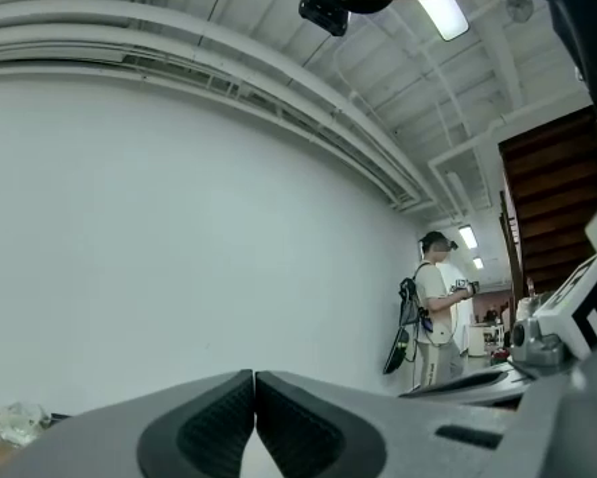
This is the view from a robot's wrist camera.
Q: Let me know the depth of the spot at pixel x=244, y=269.
A: Approx. 102.9 centimeters.
Q: I'm wondering how far the spot at pixel x=292, y=360 is from the spot at pixel x=244, y=269.
A: Approx. 58.9 centimeters.
Q: Of the spot at pixel x=338, y=314 and the spot at pixel x=266, y=261, which is a longer way from the camera?
A: The spot at pixel x=338, y=314.
Q: please estimate depth for the spot at pixel x=413, y=381
A: Approx. 190.3 centimeters.
